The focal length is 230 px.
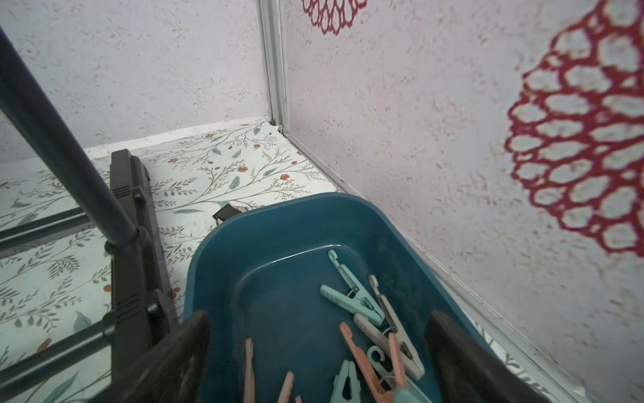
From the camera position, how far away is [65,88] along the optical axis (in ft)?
1.191

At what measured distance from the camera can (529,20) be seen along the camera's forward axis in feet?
0.539

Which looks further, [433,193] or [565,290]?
[433,193]

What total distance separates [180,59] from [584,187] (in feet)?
1.921

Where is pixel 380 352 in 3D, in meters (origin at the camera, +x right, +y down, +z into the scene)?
(0.048, 0.115, 0.178)

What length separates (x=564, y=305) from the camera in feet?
0.665

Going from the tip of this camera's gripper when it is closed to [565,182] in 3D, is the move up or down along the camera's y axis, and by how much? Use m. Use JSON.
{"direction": "up", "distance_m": 0.062}

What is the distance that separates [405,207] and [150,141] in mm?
489

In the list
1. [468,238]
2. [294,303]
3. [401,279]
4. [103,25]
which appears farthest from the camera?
[103,25]

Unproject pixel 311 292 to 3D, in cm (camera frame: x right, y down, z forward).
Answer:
(-0.7, 8.5, 21.6)

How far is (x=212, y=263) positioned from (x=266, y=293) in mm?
58

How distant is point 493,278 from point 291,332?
22.5 cm

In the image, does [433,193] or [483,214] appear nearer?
[483,214]

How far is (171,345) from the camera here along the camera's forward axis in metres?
0.073

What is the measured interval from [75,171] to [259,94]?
16.77 inches

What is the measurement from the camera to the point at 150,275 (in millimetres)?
197

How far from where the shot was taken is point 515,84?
18.3 cm

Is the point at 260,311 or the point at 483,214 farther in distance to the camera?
the point at 483,214

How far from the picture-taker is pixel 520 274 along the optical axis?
0.225 m

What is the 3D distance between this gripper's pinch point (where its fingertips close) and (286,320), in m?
0.117

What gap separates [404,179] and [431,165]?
0.154ft

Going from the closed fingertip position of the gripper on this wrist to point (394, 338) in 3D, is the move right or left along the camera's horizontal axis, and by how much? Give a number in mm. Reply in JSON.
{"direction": "right", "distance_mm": 55}

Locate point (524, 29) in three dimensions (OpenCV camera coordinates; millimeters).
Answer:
(154, -117, 168)

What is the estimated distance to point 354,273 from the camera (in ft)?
0.758

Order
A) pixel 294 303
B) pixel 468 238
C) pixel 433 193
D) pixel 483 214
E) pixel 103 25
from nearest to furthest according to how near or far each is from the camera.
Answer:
pixel 294 303, pixel 483 214, pixel 468 238, pixel 433 193, pixel 103 25

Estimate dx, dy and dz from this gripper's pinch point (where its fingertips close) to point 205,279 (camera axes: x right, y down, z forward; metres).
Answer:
(-0.088, 0.008, 0.078)

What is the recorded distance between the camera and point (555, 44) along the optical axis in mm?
158
